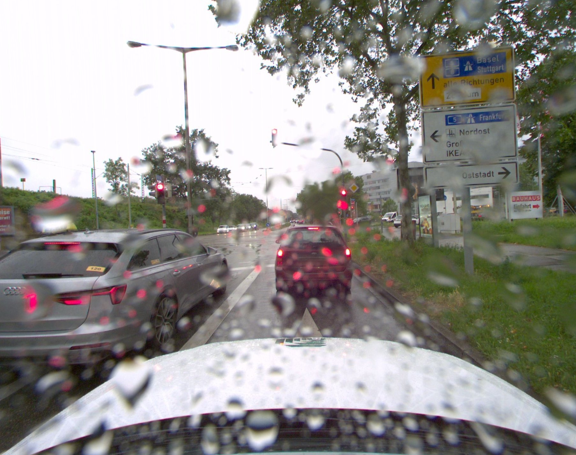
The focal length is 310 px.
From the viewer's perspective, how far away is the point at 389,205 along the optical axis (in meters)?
7.04

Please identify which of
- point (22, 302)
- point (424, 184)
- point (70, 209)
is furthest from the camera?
point (70, 209)

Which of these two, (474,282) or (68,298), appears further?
(474,282)

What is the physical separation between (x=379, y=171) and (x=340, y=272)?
2570mm

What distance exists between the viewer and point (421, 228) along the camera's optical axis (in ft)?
22.8

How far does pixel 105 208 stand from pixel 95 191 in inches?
572

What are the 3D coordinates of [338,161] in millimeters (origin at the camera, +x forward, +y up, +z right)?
(16591, 3559, 2766)

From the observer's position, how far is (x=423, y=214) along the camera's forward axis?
6931 mm

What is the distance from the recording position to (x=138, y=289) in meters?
3.30

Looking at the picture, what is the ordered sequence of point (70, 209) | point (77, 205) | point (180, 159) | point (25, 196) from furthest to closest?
point (180, 159) > point (77, 205) > point (70, 209) > point (25, 196)

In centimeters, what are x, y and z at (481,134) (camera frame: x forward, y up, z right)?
(649, 198, 419)

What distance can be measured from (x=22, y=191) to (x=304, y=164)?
1401 inches

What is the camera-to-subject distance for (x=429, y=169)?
6.67 metres

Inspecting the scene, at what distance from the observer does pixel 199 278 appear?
5145 mm

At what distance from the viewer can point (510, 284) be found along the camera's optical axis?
19.7ft

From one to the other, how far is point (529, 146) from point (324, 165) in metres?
11.1

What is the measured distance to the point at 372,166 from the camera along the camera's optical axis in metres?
7.17

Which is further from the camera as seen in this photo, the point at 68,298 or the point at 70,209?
the point at 70,209

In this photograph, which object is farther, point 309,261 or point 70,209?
point 70,209

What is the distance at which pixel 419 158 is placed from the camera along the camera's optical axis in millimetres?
6855

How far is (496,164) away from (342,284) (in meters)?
4.19

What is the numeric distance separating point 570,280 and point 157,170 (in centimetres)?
6778

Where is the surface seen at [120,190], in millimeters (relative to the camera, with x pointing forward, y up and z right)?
(47321, 5620, -25221)
